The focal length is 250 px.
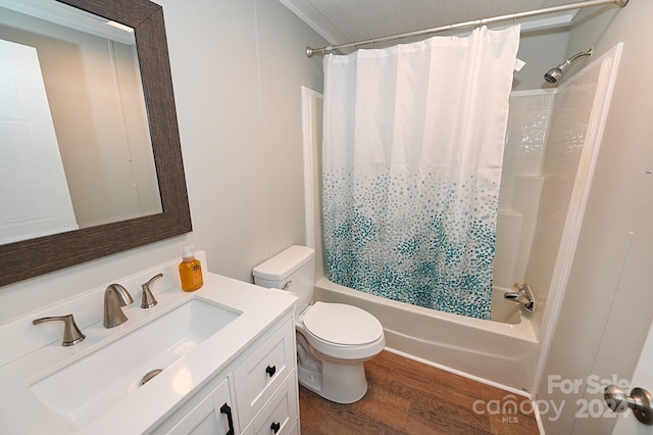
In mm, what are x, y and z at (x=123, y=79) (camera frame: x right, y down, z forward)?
(-691, -472, 863)

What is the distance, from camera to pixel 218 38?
1.12m

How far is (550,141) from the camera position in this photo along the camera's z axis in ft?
5.80

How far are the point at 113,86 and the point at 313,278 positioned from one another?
1.35 meters

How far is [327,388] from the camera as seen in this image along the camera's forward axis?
1484 millimetres

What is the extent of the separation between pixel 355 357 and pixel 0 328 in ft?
4.10

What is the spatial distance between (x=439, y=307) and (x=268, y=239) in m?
1.24

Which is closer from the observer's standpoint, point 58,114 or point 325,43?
point 58,114

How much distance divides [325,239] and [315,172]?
1.76 ft

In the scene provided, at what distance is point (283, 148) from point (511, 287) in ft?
6.77

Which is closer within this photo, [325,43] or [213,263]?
[213,263]

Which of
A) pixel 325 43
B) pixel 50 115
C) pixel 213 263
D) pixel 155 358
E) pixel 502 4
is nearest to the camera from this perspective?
pixel 50 115

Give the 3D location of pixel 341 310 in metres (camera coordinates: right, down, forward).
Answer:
(0.09, 0.57, 1.55)

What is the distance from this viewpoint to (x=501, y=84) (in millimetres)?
1335

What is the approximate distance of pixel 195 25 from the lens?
102 centimetres

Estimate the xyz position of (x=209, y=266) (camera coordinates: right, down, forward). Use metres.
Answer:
(-0.55, 0.23, 1.20)

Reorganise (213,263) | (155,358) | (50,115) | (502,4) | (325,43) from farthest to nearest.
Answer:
(325,43) → (502,4) → (213,263) → (155,358) → (50,115)

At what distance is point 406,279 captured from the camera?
1.79 m

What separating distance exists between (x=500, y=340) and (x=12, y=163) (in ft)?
7.20

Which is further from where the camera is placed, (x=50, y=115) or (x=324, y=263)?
(x=324, y=263)

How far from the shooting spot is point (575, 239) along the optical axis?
1181 mm

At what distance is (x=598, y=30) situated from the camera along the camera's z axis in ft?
3.99

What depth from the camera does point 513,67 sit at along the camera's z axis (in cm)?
132
